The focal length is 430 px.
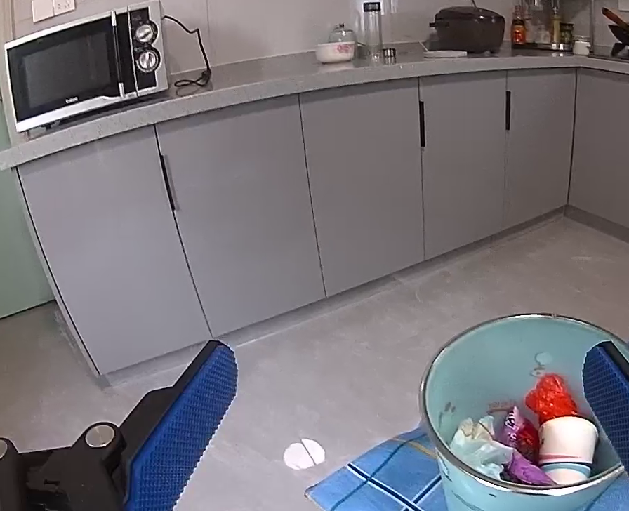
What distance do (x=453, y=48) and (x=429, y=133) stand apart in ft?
1.729

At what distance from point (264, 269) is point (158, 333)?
38.2 cm

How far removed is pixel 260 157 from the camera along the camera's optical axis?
3.736ft

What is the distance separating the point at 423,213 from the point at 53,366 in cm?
145.4

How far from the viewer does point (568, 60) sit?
4.575 ft

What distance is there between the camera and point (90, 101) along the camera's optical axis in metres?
1.003

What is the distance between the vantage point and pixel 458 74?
4.139 ft

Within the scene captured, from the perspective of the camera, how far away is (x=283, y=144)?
1.151 m

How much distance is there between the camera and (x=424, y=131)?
4.272 feet

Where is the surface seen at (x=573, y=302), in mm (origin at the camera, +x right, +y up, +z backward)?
(877, -177, -1291)

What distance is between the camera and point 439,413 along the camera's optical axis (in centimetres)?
40.5

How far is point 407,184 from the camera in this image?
53.69 inches

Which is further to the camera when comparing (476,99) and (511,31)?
(511,31)

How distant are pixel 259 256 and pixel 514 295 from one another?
0.875 meters

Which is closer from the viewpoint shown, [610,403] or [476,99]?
[610,403]

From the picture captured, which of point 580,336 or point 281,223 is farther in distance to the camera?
point 281,223

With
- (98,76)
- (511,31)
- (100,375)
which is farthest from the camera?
(511,31)

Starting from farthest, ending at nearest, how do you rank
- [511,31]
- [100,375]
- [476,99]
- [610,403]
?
[511,31] > [476,99] > [100,375] > [610,403]

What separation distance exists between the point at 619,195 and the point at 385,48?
1192 mm

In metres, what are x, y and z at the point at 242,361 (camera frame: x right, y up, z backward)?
(-0.233, -0.330, -1.325)

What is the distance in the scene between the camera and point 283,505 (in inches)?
34.64

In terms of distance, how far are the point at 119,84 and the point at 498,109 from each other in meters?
1.243

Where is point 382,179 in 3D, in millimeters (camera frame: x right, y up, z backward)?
(207, 236, -1317)
